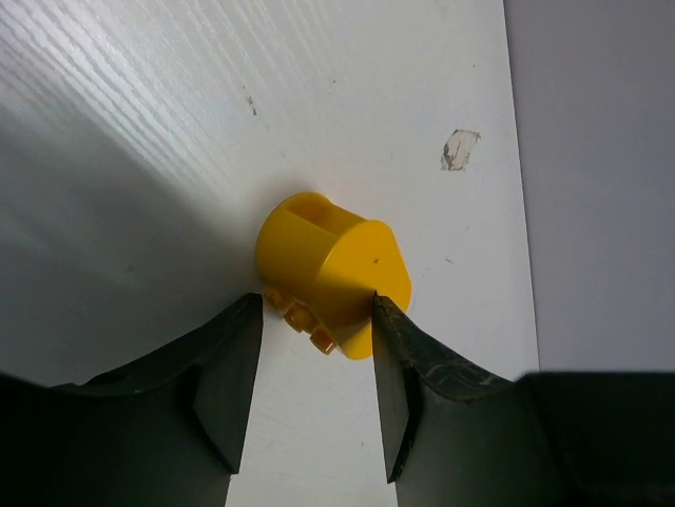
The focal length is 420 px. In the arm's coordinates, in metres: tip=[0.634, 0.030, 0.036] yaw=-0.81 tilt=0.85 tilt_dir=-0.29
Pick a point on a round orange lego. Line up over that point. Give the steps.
Round orange lego: pixel (327, 264)
Where the gripper would land: (314, 304)
Offset right in the image ≈ -0.007 m (as if seen from straight overhead; perspective puts the point's pixel right of the landing spot)
Offset up in the image ≈ 0.025 m
Image right, in the arm's axes = (cos(yaw), sin(yaw)) = (cos(-0.81), sin(-0.81)) = (0.689, -0.724)
Image up, in the arm's axes = (-sin(yaw), cos(yaw)) = (0.724, 0.689)
Move = offset right × image right + offset up × image up = -0.007 × (0.689, -0.724) + 0.025 × (0.724, 0.689) = (0.013, 0.022) m
Target = tip + move = (0.634, 0.030) + (0.013, 0.022) = (0.647, 0.052) m
Length of the move = √(0.013² + 0.022²) = 0.026 m
Already lined up (within 0.02 m)? 0.026 ≥ 0.02, so no
